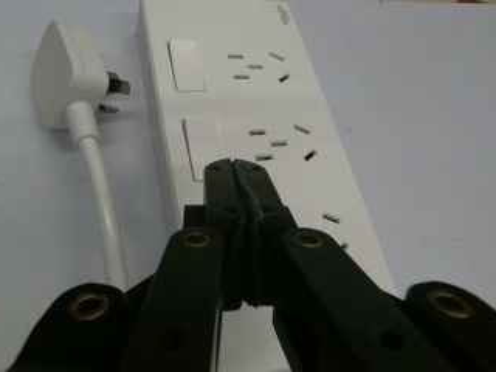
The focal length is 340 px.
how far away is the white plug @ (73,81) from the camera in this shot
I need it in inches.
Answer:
About 5.1 in from the camera.
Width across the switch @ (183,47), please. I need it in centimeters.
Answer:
The switch @ (183,47): about 1.4 cm.
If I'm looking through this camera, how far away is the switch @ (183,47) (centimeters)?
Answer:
Somewhere near 16.1 cm.
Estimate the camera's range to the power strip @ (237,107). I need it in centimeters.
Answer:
About 15.5 cm.
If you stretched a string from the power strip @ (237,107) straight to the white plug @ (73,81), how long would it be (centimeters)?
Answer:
About 7.1 cm.
